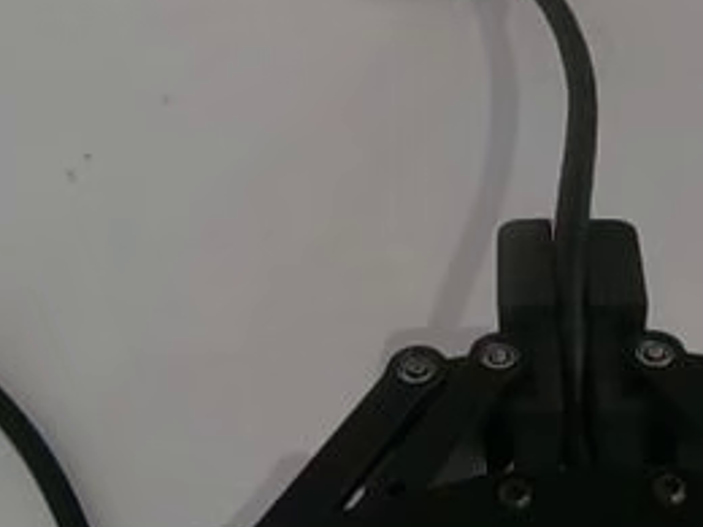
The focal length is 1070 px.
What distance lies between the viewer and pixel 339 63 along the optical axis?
27.2 centimetres

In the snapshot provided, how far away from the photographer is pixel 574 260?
154mm

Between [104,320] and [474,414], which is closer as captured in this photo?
[474,414]

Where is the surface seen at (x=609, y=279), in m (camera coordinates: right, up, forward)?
(0.037, -0.002, 0.150)

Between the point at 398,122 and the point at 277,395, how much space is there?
71 mm

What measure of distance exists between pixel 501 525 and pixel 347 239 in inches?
6.02

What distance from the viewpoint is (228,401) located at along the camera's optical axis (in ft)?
0.82

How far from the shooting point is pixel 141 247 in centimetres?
26.7

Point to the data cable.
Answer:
(577, 95)

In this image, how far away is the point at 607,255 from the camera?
15.4 cm

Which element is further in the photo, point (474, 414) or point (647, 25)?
point (647, 25)

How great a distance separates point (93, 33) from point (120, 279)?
70mm

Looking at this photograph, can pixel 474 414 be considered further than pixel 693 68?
No

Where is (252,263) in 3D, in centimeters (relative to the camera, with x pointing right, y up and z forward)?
(-2.2, 0.0, 25.9)

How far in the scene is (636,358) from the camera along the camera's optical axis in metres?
0.14

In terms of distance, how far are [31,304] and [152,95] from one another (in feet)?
0.19

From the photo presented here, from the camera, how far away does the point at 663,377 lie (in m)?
0.14

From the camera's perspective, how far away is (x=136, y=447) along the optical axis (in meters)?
0.25
